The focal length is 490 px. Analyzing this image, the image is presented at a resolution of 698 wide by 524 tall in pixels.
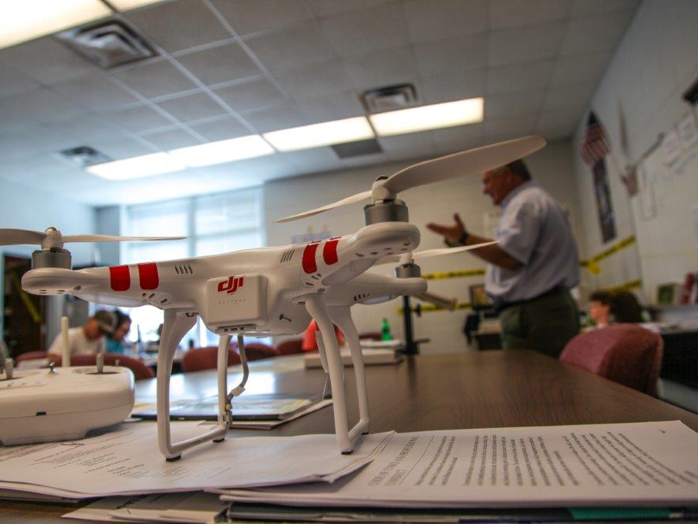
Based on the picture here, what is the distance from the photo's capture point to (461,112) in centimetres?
459

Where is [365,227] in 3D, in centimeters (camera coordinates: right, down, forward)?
(1, -3, 38)

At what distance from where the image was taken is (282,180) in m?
6.24

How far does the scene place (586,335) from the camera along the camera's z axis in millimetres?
1237

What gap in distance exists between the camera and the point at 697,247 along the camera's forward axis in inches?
105

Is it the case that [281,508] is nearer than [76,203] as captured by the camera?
Yes

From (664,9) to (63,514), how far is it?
3611 millimetres

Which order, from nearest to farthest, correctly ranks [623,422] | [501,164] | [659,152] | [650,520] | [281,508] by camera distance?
[650,520]
[281,508]
[501,164]
[623,422]
[659,152]

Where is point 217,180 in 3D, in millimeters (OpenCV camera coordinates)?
(-1636, -1017, 6004)

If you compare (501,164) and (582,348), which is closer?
(501,164)

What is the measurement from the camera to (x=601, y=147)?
4.32 metres

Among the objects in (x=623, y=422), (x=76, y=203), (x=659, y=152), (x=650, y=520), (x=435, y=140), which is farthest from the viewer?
(x=76, y=203)

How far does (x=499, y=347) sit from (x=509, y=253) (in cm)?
311

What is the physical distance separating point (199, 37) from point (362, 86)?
133 centimetres

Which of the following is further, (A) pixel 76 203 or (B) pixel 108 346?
(A) pixel 76 203

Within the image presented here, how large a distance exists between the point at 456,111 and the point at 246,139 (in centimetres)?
205

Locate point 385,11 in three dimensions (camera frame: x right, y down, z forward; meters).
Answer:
(0.22, -1.57, 3.05)

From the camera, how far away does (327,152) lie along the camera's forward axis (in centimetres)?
537

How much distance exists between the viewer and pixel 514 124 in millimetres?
4961

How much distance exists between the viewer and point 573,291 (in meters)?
4.76

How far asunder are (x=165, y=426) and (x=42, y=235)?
0.77 ft

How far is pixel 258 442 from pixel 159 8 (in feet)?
10.1

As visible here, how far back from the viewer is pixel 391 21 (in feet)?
10.3
